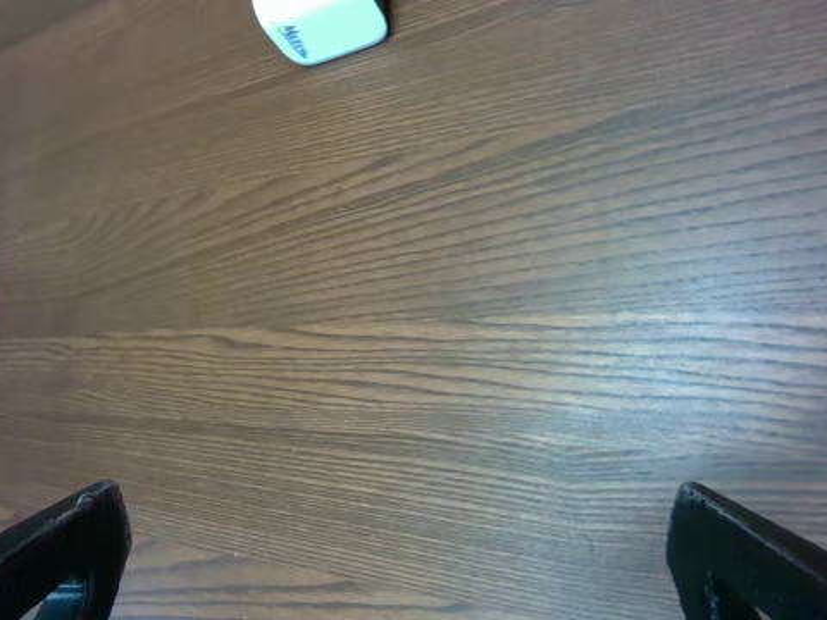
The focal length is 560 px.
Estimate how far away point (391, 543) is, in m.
0.34
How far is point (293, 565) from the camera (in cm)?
36.9
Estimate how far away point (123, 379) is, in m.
0.48
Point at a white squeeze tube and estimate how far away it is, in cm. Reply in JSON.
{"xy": [317, 28], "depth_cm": 40.7}
